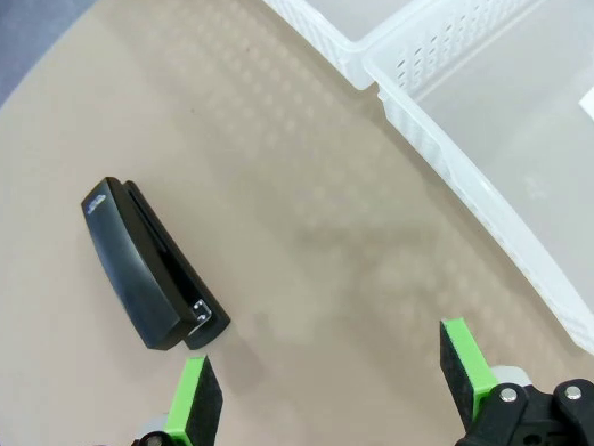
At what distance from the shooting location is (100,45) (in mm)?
296

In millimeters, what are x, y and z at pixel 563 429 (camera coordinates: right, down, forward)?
(67, 52, 80)

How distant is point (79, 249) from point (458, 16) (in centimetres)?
29.2

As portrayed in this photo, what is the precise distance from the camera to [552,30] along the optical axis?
230 mm

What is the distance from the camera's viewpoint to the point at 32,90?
30.6 centimetres

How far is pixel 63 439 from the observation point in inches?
10.43

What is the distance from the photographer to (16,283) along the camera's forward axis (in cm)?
28.6

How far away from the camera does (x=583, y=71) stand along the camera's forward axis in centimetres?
22.3

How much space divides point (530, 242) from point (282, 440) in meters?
0.187

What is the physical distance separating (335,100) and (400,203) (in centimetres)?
7.7

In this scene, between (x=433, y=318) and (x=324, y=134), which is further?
(x=324, y=134)

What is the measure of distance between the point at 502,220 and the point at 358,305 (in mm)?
101

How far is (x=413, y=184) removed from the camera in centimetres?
23.9

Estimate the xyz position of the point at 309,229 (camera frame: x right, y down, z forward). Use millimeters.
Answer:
(7, 4, 248)

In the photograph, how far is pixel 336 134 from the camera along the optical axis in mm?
251

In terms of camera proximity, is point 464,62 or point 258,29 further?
point 258,29

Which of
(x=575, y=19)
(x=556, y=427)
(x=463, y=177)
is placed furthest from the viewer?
(x=575, y=19)
